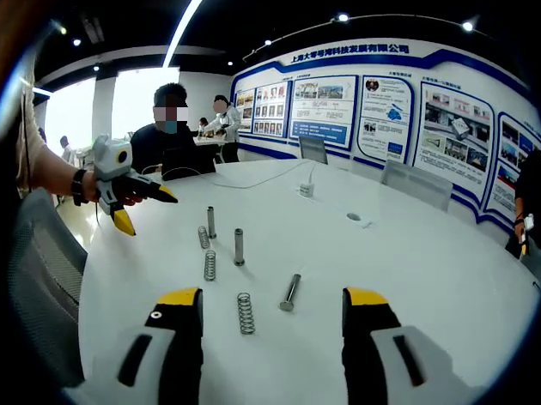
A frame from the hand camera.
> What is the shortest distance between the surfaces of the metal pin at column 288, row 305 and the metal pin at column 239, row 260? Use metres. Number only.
0.075
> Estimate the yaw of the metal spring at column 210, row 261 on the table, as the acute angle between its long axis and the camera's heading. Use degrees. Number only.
15
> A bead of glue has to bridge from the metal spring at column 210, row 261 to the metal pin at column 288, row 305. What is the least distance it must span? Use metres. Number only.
0.095
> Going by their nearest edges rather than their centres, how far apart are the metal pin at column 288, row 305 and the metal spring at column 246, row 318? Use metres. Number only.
0.032
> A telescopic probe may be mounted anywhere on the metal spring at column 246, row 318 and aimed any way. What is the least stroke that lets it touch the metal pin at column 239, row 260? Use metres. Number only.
0.055
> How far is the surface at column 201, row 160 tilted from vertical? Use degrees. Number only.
11
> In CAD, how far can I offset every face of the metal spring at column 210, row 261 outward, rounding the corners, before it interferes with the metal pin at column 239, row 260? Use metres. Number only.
0.028
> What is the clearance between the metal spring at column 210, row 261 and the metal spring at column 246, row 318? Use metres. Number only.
0.044
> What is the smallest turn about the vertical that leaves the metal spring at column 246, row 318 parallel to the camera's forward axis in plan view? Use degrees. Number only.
12
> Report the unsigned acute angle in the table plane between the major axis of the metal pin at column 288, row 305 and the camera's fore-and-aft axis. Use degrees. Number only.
21
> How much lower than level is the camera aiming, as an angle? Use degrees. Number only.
23
